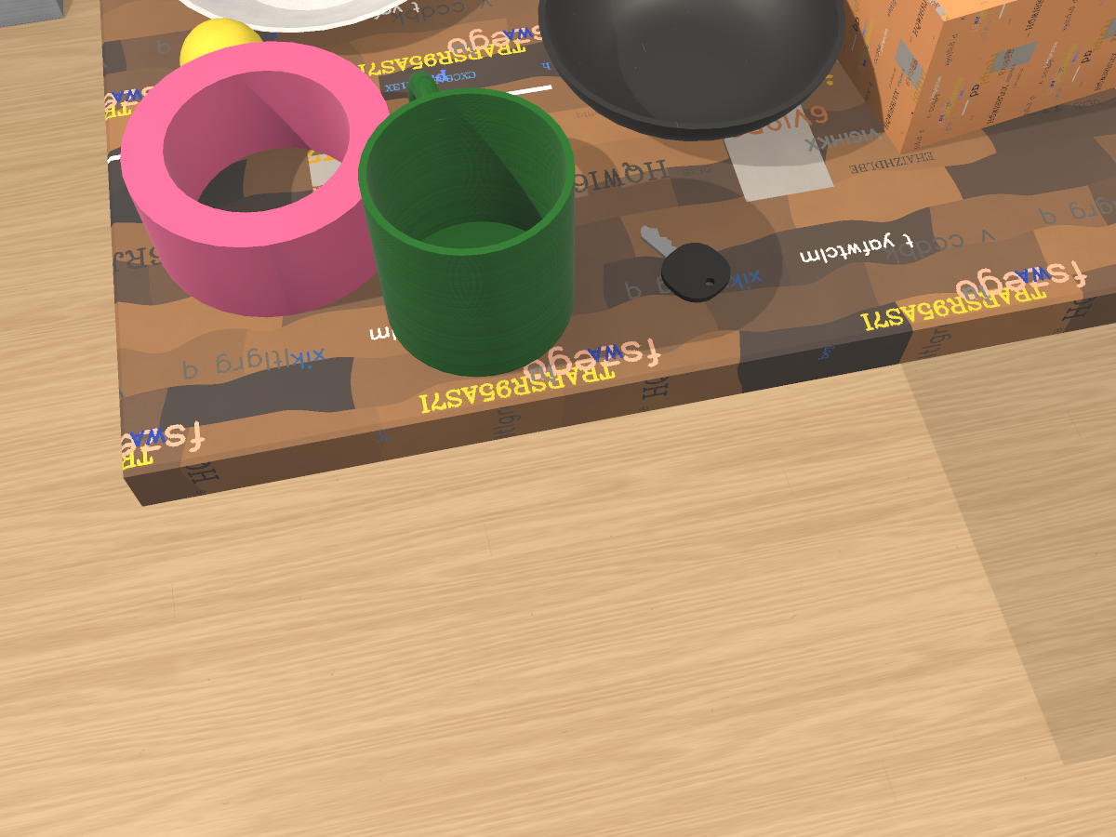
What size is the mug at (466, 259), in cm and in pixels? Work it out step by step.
Actual span ≈ 11.2 cm
Opposite edges: (466, 88), (466, 376)
Apparent span = 376 − 88 = 288 px
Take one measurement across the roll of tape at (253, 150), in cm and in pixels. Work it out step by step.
Actual span ≈ 11.9 cm
Opposite edges: (240, 314), (262, 42)
Apparent span = √((262 − 240)² + (314 − 42)²) = 273 px
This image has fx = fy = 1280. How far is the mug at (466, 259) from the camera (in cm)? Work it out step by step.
Distance from the camera = focal length × actual span / apparent span = 1280 × 11.2 / 288 = 49.8 cm
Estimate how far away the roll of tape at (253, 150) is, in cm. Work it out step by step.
Distance from the camera = focal length × actual span / apparent span = 1280 × 11.9 / 273 = 55.8 cm
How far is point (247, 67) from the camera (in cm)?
54.2
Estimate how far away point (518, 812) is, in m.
1.324
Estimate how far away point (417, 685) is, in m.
1.391
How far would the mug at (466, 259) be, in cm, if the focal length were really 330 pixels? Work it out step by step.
Distance from the camera = focal length × actual span / apparent span = 330 × 11.2 / 288 = 12.8 cm
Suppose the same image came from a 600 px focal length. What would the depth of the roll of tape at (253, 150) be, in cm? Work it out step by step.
Distance from the camera = focal length × actual span / apparent span = 600 × 11.9 / 273 = 26.2 cm
